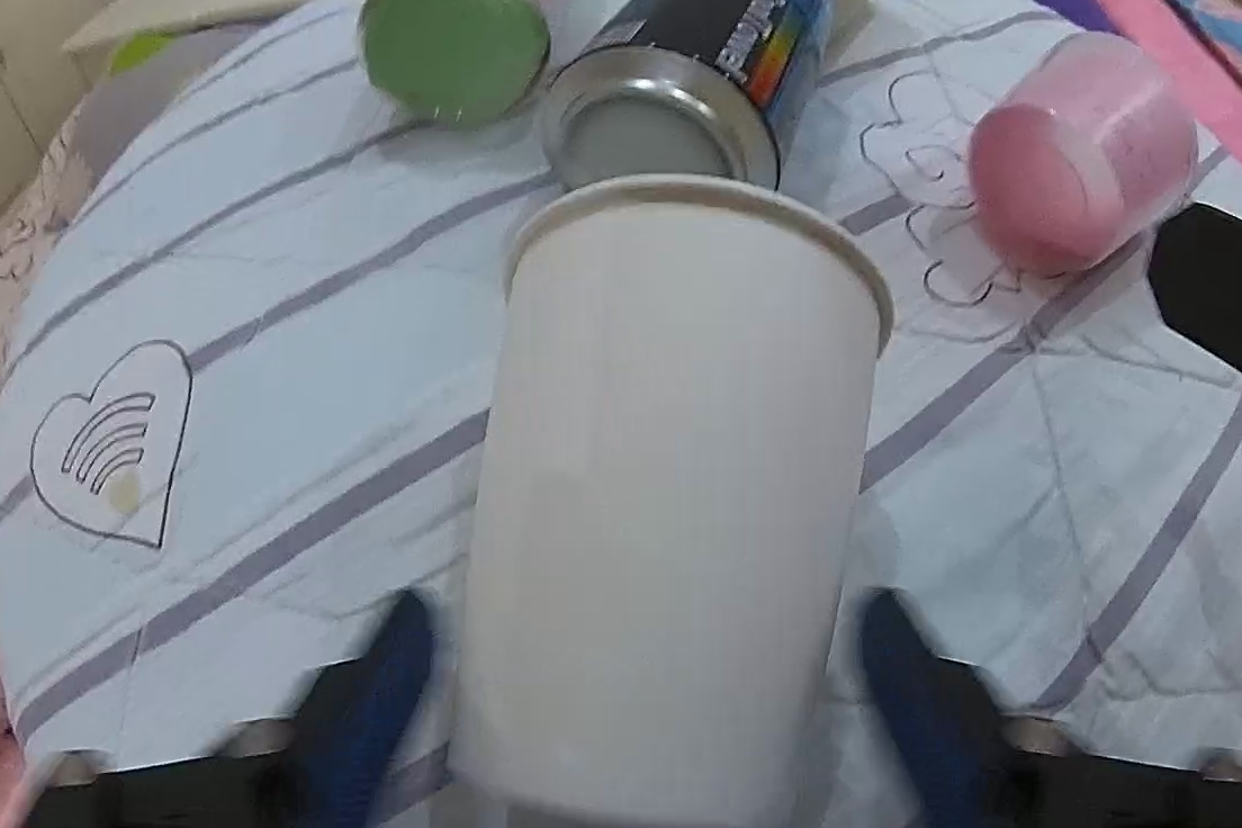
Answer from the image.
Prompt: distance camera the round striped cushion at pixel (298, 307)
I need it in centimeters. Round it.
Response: 17 cm

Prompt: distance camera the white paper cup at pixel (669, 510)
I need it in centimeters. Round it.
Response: 9 cm

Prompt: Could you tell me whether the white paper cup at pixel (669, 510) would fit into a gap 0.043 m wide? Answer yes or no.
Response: no

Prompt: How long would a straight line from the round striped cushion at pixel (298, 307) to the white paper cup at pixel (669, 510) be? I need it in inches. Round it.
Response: 5 in

